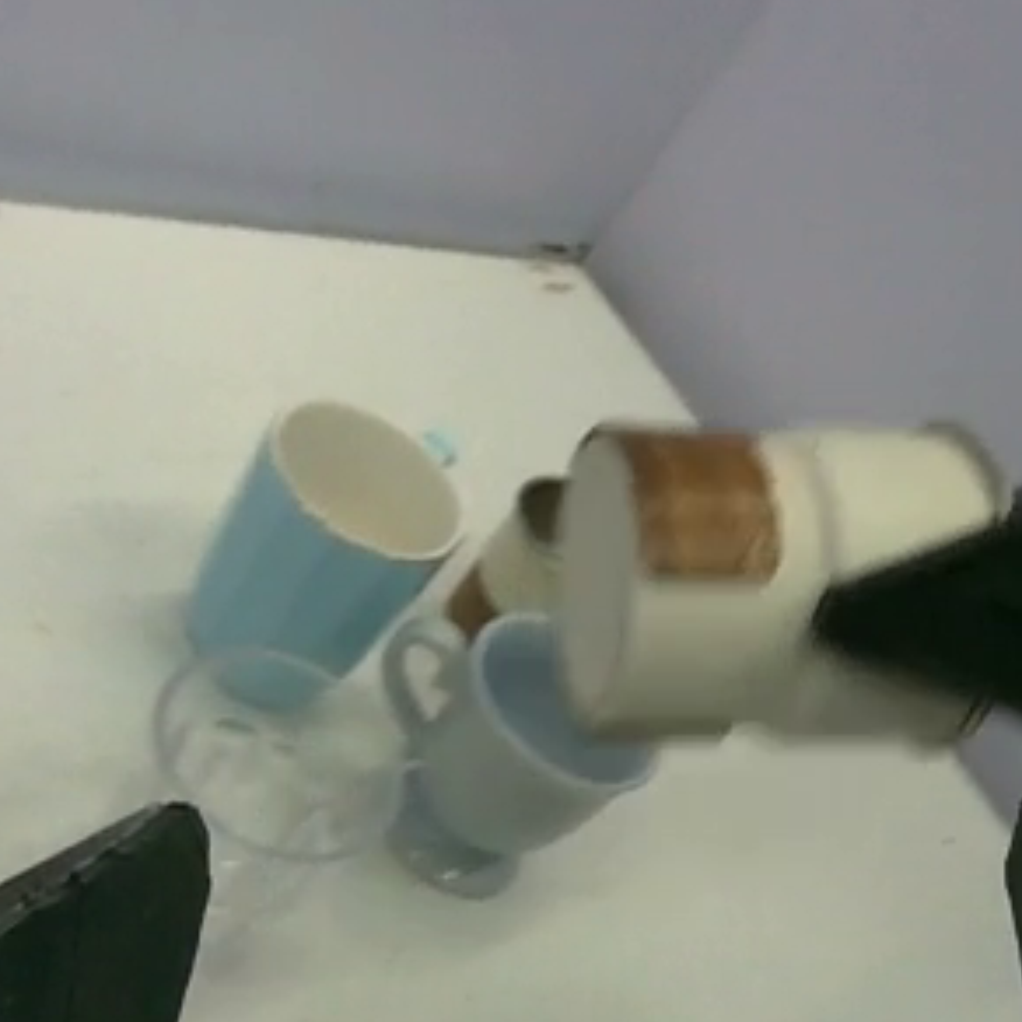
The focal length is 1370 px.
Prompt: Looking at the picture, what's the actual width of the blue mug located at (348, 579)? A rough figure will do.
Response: 8 cm or so.

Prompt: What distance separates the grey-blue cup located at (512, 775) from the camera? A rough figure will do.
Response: About 51 cm.

